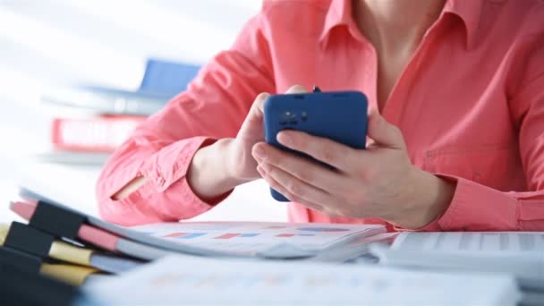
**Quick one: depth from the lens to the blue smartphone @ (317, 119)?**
~80.0 cm

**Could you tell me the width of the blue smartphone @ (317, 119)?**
~7.6 cm

